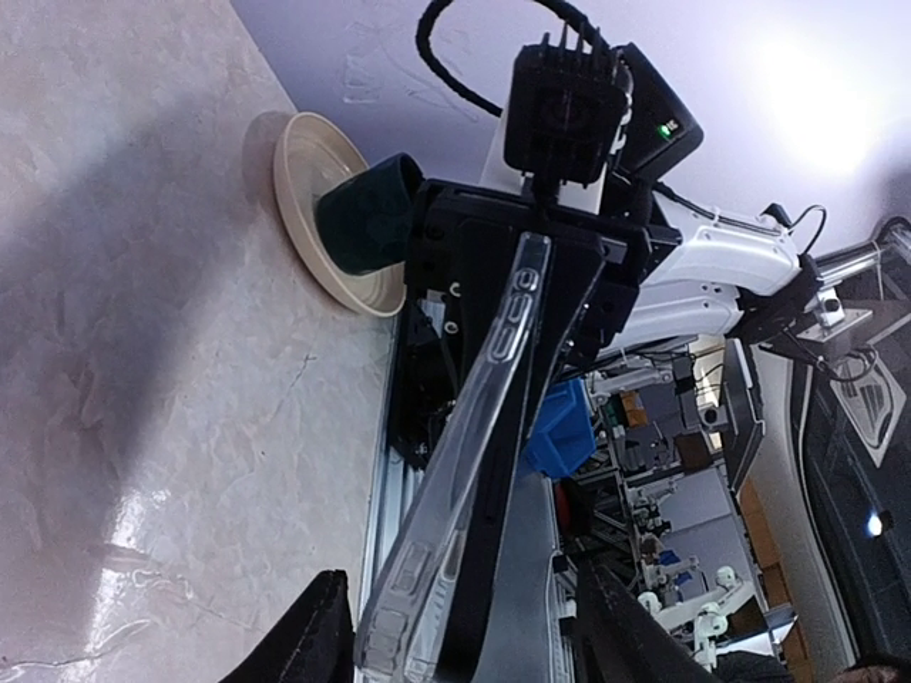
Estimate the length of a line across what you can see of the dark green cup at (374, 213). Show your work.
Actual span ≈ 8.1 cm
Opposite edges: (356, 176), (399, 261)
Apparent span = √((399 - 356)² + (261 - 176)²) = 95 px
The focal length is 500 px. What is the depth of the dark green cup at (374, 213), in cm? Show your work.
Depth = focal length · actual span / apparent span = 500 · 8.1 / 95 = 42.6 cm
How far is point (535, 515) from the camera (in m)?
0.781
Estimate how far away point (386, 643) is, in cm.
7.9
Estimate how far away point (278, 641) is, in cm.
6.6
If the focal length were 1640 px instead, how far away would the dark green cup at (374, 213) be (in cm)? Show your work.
Depth = focal length · actual span / apparent span = 1640 · 8.1 / 95 = 139.8 cm
